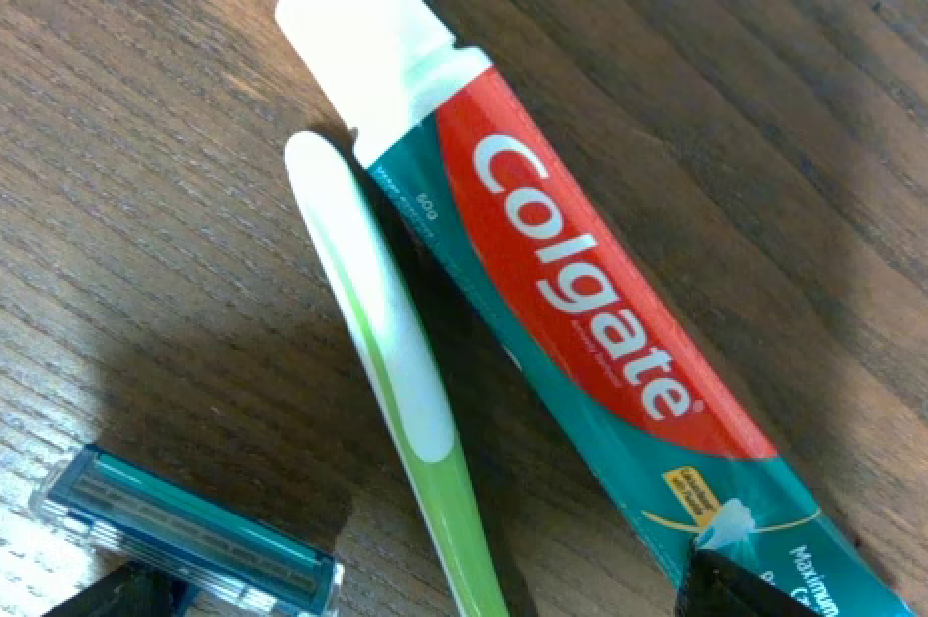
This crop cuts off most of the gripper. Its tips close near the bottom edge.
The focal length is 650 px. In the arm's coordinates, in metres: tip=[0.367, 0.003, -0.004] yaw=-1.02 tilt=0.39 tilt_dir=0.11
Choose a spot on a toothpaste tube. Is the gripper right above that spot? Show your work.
Toothpaste tube: pixel (707, 490)
Spot straight below the gripper: (394, 556)
Offset right in the picture ~ 0.045 m
Offset up in the picture ~ 0.014 m
Picture right, in the arm's axes = (cos(yaw), sin(yaw)) = (cos(-1.02), sin(-1.02)) = (0.523, -0.852)
Picture up, in the arm's axes = (-sin(yaw), cos(yaw)) = (0.852, 0.523)
Move = offset right * picture right + offset up * picture up = 0.045 * (0.523, -0.852) + 0.014 * (0.852, 0.523) = (0.035, -0.031) m
Goal = tip + move = (0.367, 0.003) + (0.035, -0.031) = (0.402, -0.028) m
Distance to move = sqrt(0.035**2 + (-0.031)**2) = 0.047 m
Lined up (within 0.02 m)? 0.047 >= 0.02, so no
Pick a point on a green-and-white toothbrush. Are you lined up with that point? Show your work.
Green-and-white toothbrush: pixel (361, 269)
Spot straight below the gripper: (394, 556)
Offset right in the picture ~ -0.005 m
Offset up in the picture ~ 0.047 m
Picture right, in the arm's axes = (cos(yaw), sin(yaw)) = (cos(-1.02), sin(-1.02)) = (0.523, -0.852)
Picture up, in the arm's axes = (-sin(yaw), cos(yaw)) = (0.852, 0.523)
Move = offset right * picture right + offset up * picture up = -0.005 * (0.523, -0.852) + 0.047 * (0.852, 0.523) = (0.037, 0.029) m
Goal = tip + move = (0.367, 0.003) + (0.037, 0.029) = (0.404, 0.032) m
Distance to move = sqrt(0.037**2 + 0.029**2) = 0.047 m
Lined up (within 0.02 m)? 0.047 >= 0.02, so no
